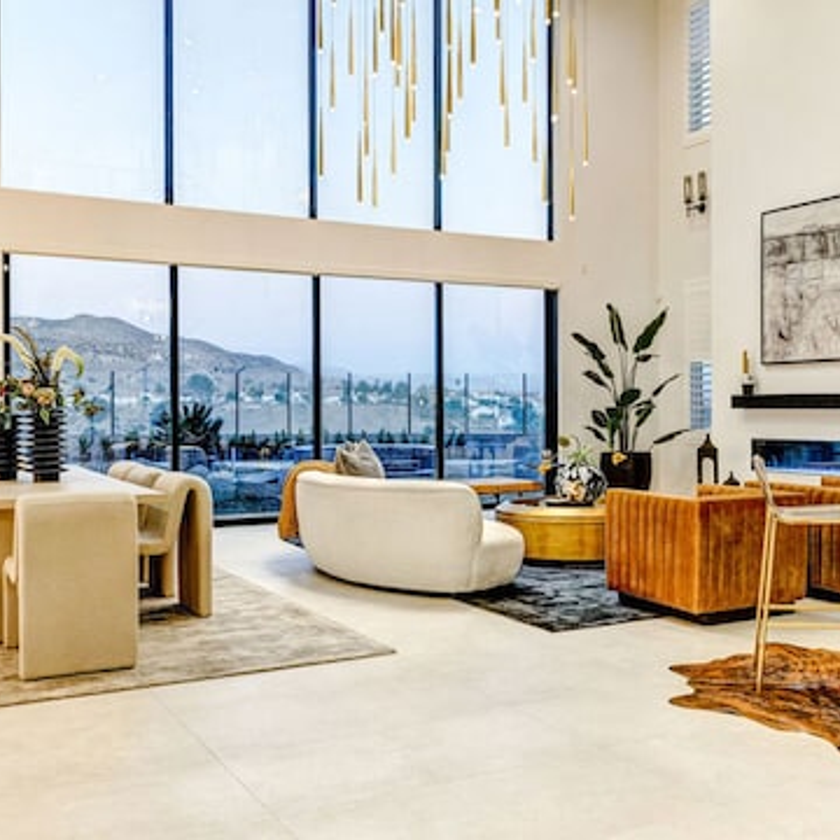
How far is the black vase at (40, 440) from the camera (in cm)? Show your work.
Edges: (40, 412), (40, 482)
Actual span ≈ 37.6 cm
Span in the image = 482 - 412 = 70 px
Focal length ≈ 1020 px
Distance from the camera = focal length × actual span / span in the image = 1020 × 37.6 / 70 = 547.9 cm
